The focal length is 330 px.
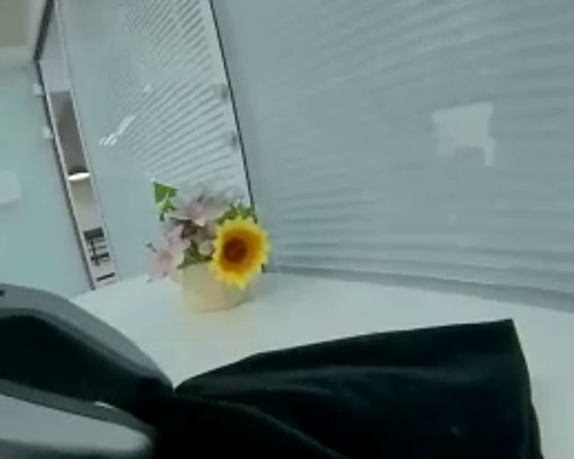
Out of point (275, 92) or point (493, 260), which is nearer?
point (493, 260)

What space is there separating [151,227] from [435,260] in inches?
34.71

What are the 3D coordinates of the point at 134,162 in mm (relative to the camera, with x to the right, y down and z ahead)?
(-498, -240, 1059)

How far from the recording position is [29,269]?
5.905 feet

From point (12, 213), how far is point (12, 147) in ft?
1.508

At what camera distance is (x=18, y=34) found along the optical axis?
1.878 meters

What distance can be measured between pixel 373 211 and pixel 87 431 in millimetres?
494

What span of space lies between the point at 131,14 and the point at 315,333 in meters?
1.029

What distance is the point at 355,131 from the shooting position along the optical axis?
521 mm

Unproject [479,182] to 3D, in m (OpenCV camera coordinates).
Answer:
(0.239, -0.065, 0.413)

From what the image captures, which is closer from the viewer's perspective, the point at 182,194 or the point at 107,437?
the point at 107,437

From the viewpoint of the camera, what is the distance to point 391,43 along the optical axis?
450 mm

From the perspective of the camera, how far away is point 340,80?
0.518 meters

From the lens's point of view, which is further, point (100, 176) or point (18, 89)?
point (18, 89)

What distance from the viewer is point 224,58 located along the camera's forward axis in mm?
665

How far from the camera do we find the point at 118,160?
1148 millimetres

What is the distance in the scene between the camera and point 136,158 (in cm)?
103.4

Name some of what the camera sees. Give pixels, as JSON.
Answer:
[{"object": "bag", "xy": [388, 389]}]
